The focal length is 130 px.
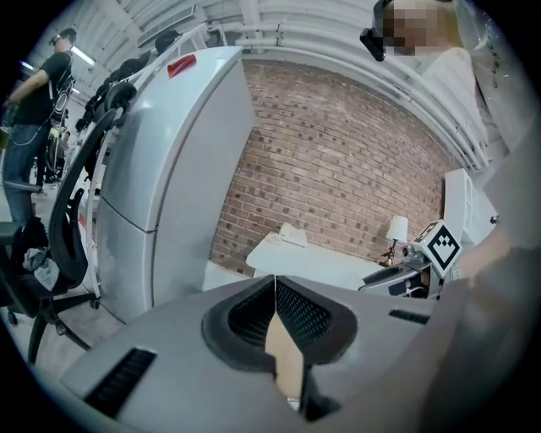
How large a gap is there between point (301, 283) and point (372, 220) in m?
1.06

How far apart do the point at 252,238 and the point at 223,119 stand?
73.8 cm

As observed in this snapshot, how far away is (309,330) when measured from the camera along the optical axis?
0.07 metres

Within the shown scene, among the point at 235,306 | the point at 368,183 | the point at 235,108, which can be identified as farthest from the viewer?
the point at 368,183

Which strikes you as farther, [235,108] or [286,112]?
[286,112]

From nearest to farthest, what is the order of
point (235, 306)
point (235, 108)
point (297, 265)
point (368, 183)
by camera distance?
point (235, 306) < point (297, 265) < point (235, 108) < point (368, 183)

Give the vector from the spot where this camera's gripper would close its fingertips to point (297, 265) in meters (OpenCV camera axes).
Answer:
(0.063, 0.094, 0.245)

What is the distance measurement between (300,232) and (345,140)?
808 millimetres

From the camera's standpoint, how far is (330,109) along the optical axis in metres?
0.85

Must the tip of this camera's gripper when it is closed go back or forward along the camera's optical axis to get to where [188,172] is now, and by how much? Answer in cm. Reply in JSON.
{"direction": "forward", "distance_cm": 31.7}

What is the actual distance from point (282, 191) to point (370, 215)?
0.70 m

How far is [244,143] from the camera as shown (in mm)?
810

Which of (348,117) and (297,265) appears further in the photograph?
(348,117)

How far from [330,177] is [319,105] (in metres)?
0.67

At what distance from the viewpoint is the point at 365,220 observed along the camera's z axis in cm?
84.4

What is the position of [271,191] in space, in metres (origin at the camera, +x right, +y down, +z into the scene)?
(-0.007, -0.170, 0.884)

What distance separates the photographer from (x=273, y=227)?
0.88 meters

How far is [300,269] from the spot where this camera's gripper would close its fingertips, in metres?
0.25

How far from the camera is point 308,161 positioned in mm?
869

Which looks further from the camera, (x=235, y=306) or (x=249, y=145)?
(x=249, y=145)

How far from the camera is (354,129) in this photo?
84.4 cm

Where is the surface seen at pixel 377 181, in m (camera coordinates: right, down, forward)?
(0.836, -0.275, 0.836)

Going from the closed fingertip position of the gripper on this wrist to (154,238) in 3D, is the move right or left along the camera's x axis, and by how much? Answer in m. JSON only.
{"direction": "left", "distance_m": 0.421}

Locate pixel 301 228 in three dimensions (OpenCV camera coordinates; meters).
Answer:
(0.199, 0.091, 0.873)

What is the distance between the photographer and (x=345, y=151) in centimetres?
85.1

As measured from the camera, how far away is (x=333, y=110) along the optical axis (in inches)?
33.57

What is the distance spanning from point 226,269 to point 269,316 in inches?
36.61
